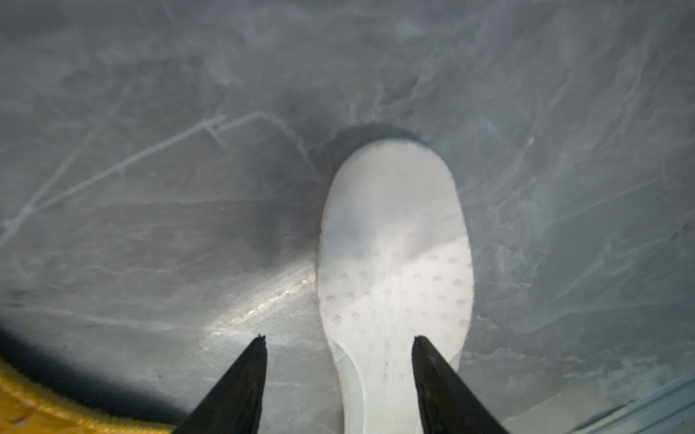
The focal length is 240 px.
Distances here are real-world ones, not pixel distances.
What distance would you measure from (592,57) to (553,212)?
7.1 centimetres

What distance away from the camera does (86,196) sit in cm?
10.2

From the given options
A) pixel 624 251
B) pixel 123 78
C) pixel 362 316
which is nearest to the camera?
pixel 123 78

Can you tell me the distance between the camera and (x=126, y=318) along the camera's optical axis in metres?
0.120

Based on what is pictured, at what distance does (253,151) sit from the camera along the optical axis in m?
0.106

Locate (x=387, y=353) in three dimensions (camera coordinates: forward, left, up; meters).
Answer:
(0.136, -0.027, -0.074)

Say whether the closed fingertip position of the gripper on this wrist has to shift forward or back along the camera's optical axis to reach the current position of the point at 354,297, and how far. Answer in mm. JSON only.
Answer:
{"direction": "forward", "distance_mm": 27}

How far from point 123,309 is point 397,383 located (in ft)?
0.496

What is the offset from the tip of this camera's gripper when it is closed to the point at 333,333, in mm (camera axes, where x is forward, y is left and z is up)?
(32, 4, -9)

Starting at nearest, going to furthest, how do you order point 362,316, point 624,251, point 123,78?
point 123,78 < point 362,316 < point 624,251

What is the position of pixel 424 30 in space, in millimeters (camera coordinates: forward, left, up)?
(101, -35, 70)

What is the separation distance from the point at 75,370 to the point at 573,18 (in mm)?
284

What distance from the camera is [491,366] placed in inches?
6.48

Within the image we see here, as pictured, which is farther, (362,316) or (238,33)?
(362,316)

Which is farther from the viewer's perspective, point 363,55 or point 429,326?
point 429,326

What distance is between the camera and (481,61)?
0.107m

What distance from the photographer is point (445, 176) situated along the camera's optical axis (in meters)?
0.111

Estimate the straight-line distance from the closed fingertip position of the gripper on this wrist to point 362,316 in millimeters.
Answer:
33

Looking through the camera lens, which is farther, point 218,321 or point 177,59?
point 218,321

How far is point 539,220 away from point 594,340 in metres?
0.110

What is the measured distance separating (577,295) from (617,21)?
0.463 ft

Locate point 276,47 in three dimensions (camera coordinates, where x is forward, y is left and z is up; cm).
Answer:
(9.6, 2.5, 6.0)

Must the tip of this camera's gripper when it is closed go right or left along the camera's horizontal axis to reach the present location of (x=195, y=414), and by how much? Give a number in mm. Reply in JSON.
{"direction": "left", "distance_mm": 37}

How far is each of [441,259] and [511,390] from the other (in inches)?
5.14

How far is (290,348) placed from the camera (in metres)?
0.139

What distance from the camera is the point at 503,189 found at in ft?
0.416

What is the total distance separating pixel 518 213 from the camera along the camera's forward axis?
13.3 centimetres
